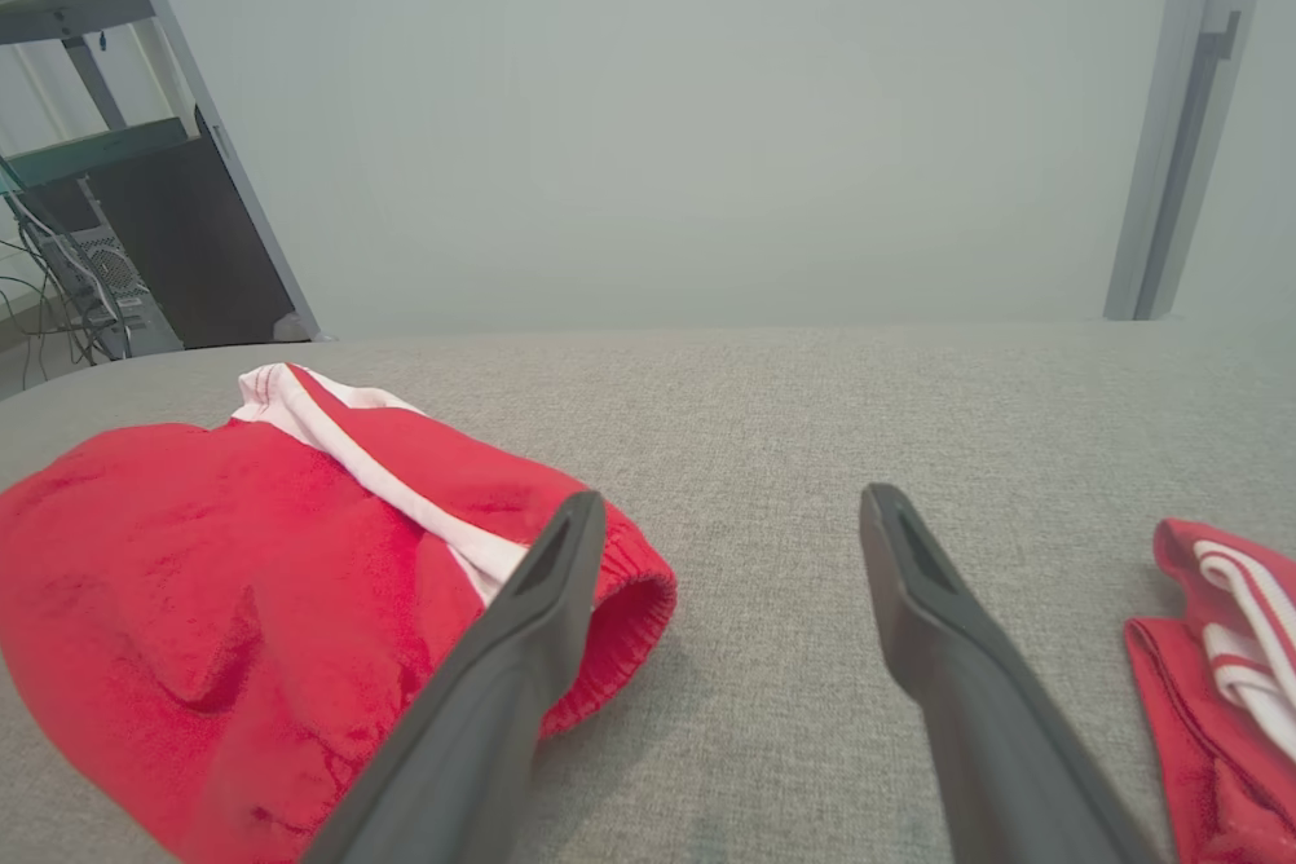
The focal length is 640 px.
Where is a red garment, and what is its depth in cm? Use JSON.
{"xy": [233, 577], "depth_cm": 19.8}
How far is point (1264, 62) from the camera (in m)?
0.506
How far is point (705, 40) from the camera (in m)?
0.565
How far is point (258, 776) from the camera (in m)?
0.123
